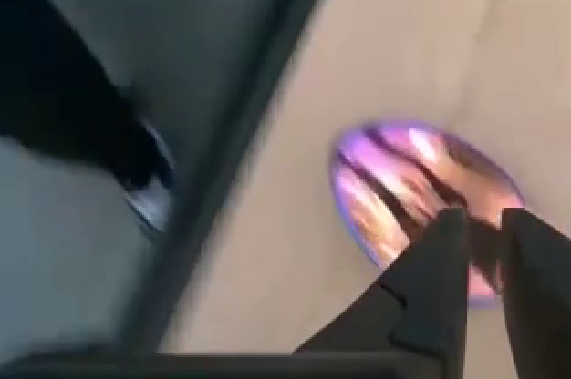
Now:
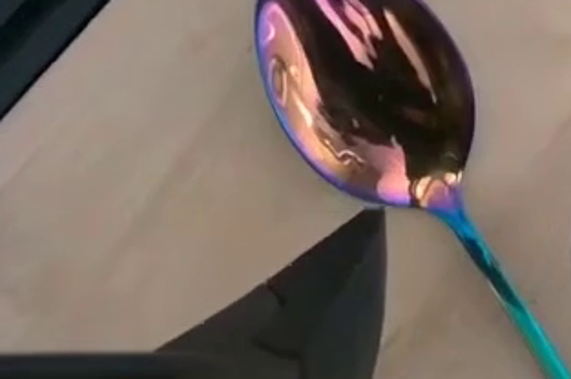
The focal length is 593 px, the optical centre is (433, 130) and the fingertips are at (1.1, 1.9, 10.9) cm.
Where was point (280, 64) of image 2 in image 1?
[361, 222]
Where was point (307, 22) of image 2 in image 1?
[372, 185]
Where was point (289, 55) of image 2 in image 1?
[365, 213]
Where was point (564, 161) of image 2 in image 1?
out of view
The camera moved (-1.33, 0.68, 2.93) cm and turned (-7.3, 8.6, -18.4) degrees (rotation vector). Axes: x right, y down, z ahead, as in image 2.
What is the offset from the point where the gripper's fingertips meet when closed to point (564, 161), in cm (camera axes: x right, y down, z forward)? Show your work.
Same point in image 1: out of view, so can't triangulate
Depth ≈ 14.9 cm
Right of the camera = (x - centre x) × depth / focal length = (564 - 433) × 14.9 / 593 = 3.3 cm
Down from the camera = (y - centre y) × depth / focal length = (161 - 130) × 14.9 / 593 = 0.8 cm
From the fingertips = (right, down, depth) - fingertips = (3.3, 0.8, 14.9) - (1.1, 1.9, 10.9) = (2.2, -1.1, 4.0) cm
Would closing now pinch that exact spot? no
